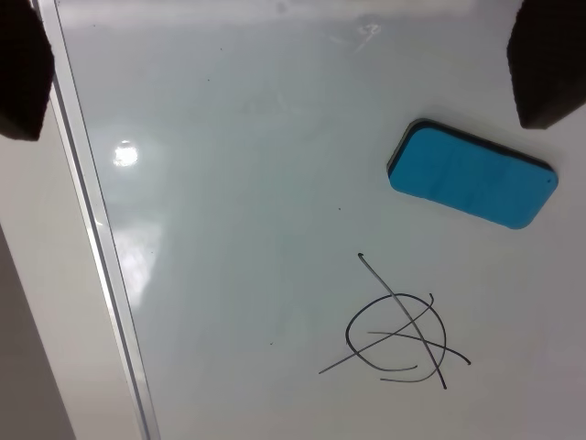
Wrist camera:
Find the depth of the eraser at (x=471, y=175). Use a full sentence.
Relative to the camera, the eraser at (x=471, y=175) sits at a depth of 37.8 centimetres.
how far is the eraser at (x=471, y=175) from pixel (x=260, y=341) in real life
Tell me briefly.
Pixel (x=260, y=341) and the eraser at (x=471, y=175) are 23.9 centimetres apart.
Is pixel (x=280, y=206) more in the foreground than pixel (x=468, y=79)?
No
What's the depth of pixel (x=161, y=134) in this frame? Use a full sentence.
From where the picture was taken, pixel (x=161, y=134) is about 39.8 centimetres away.
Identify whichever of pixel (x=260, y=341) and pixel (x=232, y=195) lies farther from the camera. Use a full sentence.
Depth comparison of pixel (x=260, y=341) and pixel (x=232, y=195): the farther is pixel (x=260, y=341).
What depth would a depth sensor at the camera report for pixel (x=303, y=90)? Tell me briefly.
Pixel (x=303, y=90) is at a depth of 37.6 centimetres.
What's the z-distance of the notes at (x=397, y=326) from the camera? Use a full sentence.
By my estimate, the notes at (x=397, y=326) are 48.2 centimetres from the camera.
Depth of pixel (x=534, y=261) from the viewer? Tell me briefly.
By my estimate, pixel (x=534, y=261) is 44.0 centimetres from the camera.
